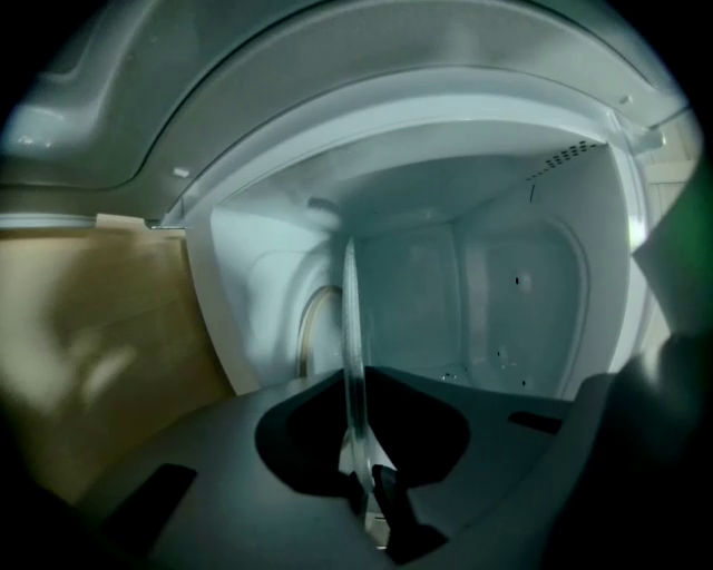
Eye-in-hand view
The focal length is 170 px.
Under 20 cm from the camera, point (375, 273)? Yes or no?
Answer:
no
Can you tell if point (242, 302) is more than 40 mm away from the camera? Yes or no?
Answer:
yes
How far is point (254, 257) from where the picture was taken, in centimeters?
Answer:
9.7
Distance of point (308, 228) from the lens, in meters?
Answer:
0.133
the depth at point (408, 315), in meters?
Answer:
0.279
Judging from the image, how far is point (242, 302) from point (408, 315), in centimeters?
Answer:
25.6
